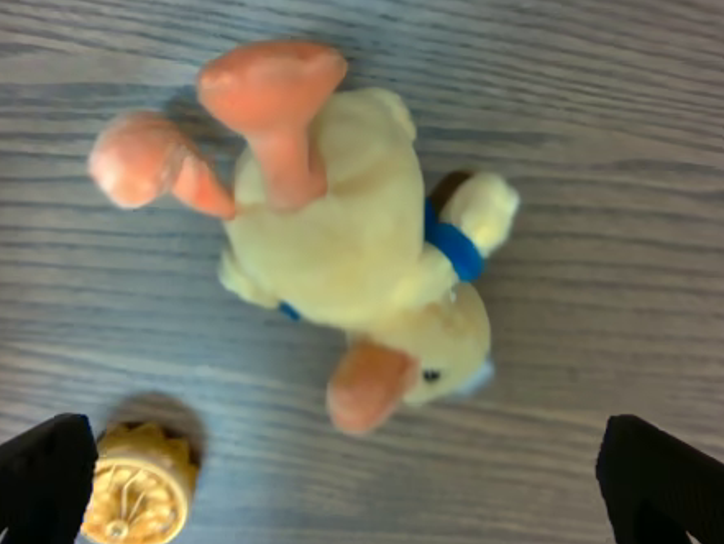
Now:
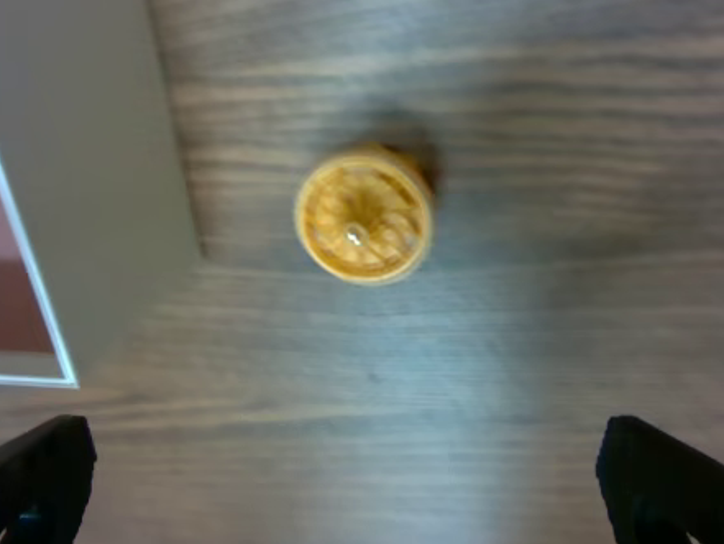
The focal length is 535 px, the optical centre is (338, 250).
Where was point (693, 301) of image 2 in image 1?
out of view
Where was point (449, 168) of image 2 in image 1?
[214, 451]
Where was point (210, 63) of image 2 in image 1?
[7, 334]
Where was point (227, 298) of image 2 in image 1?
out of view
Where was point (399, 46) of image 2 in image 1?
[186, 360]
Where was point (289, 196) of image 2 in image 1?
hidden
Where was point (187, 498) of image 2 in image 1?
out of view
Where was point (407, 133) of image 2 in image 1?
[183, 422]
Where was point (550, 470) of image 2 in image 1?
out of view
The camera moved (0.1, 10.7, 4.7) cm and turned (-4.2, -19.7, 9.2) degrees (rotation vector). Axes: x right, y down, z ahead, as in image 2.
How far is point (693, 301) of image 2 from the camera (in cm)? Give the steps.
Same point in image 1: out of view, so can't triangulate
Depth by eye ≈ 20.5 cm
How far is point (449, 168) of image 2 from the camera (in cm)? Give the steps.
Same point in image 1: (214, 451)
Lens distortion: small
Without the rotation = (214, 451) rotated by (4.2, 19.7, -9.2) degrees = (430, 407)
Parallax in y = 407 - 168 = 239 px
Pixels from centre = 407 - 250 = 157 px
Depth = (focal length × move down - pixels from centre × move ahead) / parallax = (535 × 10.7 - 157 × 4.7) / 239 = (5724.5 - 737.9) / 239 = 4986.6 / 239 = 20.9 cm
